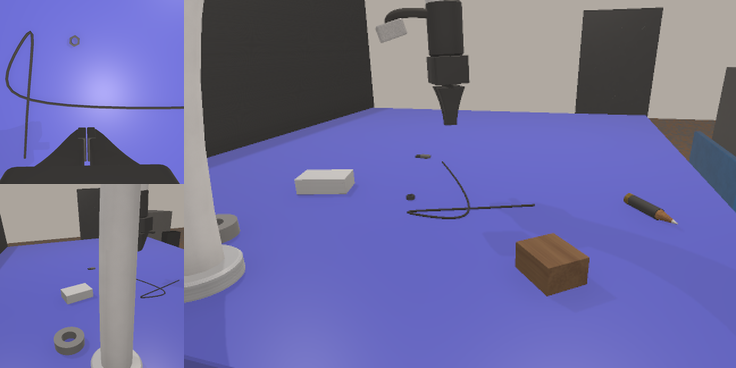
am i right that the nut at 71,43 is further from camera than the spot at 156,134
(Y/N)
N
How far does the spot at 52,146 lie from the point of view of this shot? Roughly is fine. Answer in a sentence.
The camera depth at the spot at 52,146 is 288 mm.
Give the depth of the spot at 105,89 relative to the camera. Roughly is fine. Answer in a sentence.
The range from the camera to the spot at 105,89 is 261 mm.
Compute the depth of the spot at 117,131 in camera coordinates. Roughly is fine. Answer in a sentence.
The distance from the camera to the spot at 117,131 is 283 mm.
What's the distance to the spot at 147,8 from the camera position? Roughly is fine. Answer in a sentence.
The camera depth at the spot at 147,8 is 230 mm.
